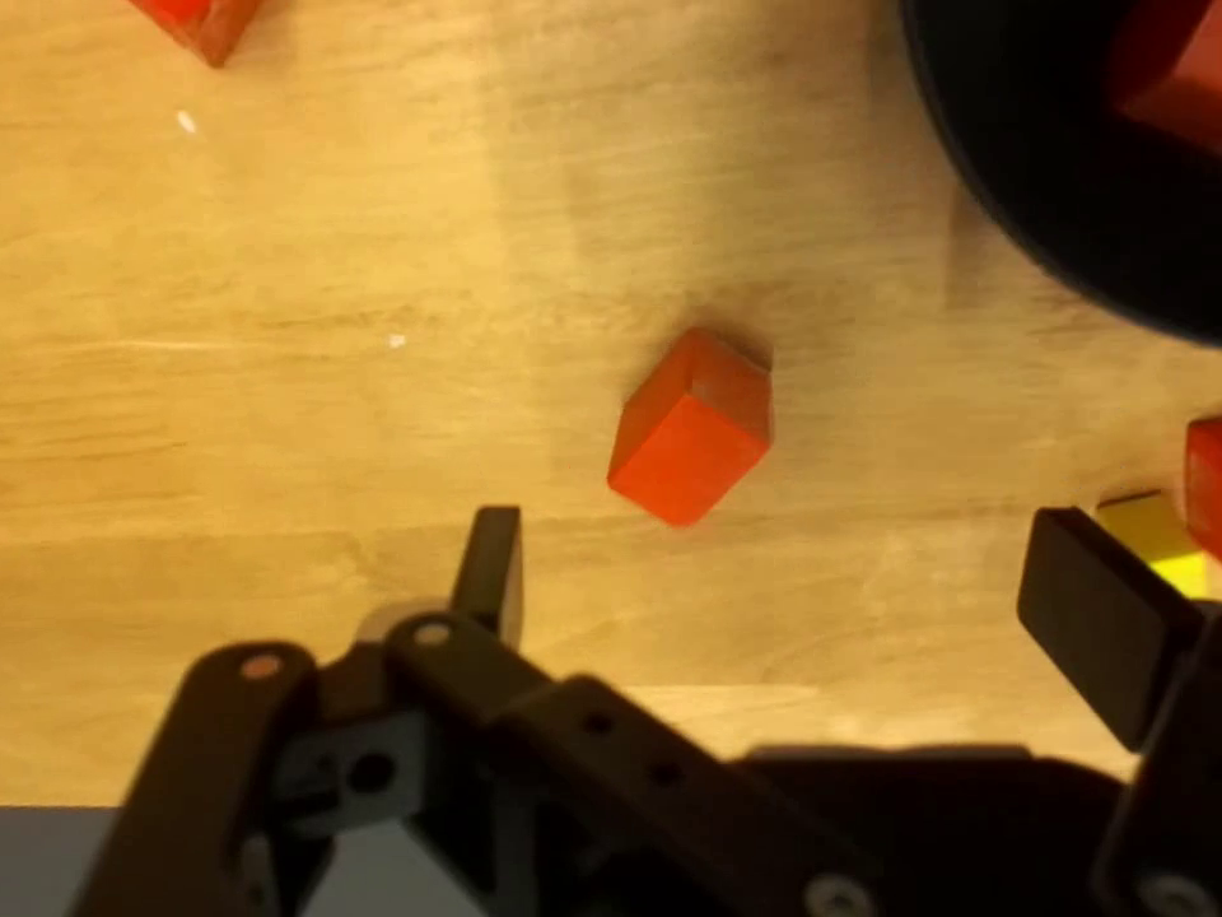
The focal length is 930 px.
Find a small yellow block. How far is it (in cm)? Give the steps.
Location: (1139, 520)
Edge pixels: (1122, 500), (1205, 573)
Size in the image = √((1205 - 1122)² + (573 - 500)²) = 111 px
Actual size ≈ 2.9 cm
Depth = focal length × actual size / size in the image = 930 × 2.9 / 111 = 24.3 cm
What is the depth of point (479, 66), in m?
0.225
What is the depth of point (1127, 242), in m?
0.184
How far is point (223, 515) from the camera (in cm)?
31.5
